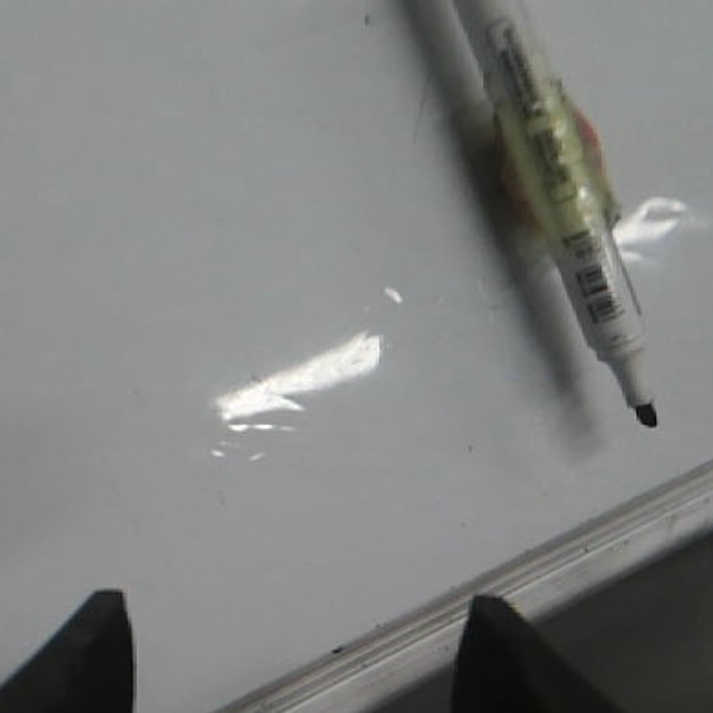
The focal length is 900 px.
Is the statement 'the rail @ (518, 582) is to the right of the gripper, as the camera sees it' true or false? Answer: True.
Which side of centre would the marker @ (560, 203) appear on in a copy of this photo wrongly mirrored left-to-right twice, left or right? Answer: Right.
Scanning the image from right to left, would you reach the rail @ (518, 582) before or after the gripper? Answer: Before.
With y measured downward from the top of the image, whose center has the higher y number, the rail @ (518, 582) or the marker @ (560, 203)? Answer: The rail.
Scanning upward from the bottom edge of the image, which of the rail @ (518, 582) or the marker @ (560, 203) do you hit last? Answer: The marker.
